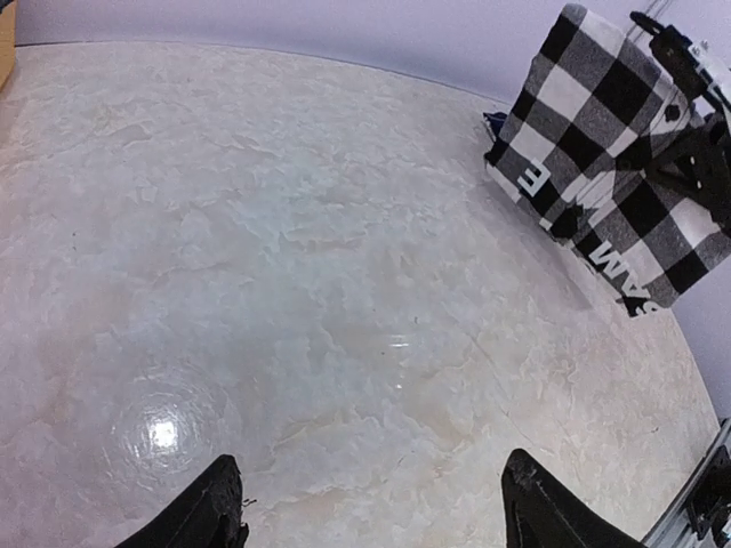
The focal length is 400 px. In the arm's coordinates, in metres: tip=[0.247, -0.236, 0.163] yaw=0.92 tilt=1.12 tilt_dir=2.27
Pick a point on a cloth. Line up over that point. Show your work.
Cloth: pixel (597, 109)
Going straight down, the gripper lands at: (265, 499)
Error right in the image ~ 0.207 m
Error up in the image ~ 0.271 m
Image right, in the arm's axes = (cos(yaw), sin(yaw)) = (cos(0.92), sin(0.92)) = (0.606, 0.796)
Image up, in the arm's axes = (-sin(yaw), cos(yaw)) = (-0.796, 0.606)
Move = error right * image right + error up * image up = 0.207 * (0.606, 0.796) + 0.271 * (-0.796, 0.606) = (-0.090, 0.329) m
Target = tip + move = (0.247, -0.236) + (-0.090, 0.329) = (0.157, 0.093) m
Distance to move = sqrt((-0.090)**2 + 0.329**2) = 0.341 m
Lined up already (within 0.02 m)? 0.341 >= 0.02, so no
